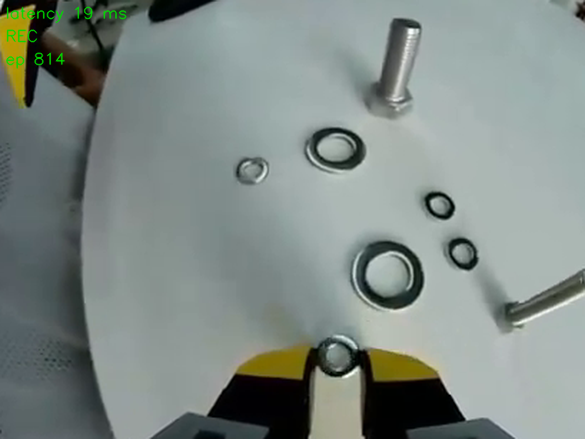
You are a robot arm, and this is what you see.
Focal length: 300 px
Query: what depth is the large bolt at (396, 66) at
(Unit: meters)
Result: It's about 0.16 metres away.
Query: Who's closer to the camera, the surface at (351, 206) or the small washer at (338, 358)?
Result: It looks like the small washer at (338, 358) is nearer.
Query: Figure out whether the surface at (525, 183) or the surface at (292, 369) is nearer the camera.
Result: Closer: the surface at (292, 369)
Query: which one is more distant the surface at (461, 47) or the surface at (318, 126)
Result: The surface at (461, 47), by depth.
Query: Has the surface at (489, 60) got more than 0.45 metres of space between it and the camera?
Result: No.
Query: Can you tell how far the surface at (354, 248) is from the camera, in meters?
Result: 0.14 metres.
